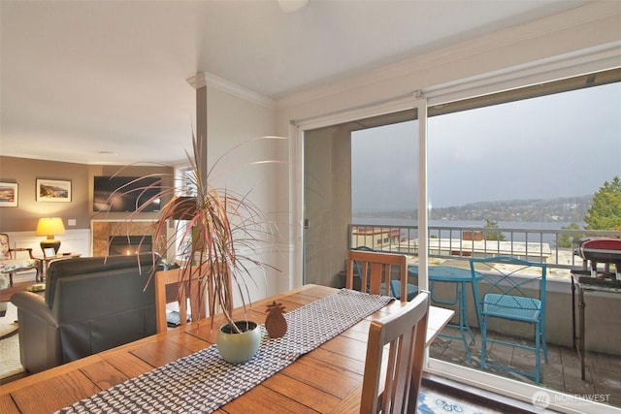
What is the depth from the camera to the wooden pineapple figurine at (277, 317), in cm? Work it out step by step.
Edge pixels: (272, 301), (278, 338)
Actual span across the view ≈ 15.4 cm
Span in pixels = sqrt((278 - 272)^2 + (338 - 301)^2) = 37 px
Focal length ≈ 300 px
Distance from the camera = focal length * actual span / span in pixels = 300 * 15.4 / 37 = 124.9 cm
